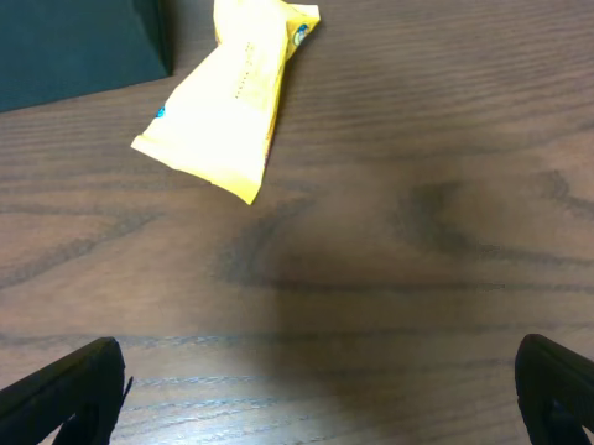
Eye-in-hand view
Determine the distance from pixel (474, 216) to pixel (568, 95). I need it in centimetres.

Roughly 9.9 centimetres.

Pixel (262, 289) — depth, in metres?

0.199 metres from the camera.

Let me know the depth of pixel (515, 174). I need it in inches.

It's roughly 8.3 inches from the lens.

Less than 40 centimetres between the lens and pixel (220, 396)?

yes

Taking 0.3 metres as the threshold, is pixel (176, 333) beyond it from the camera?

no

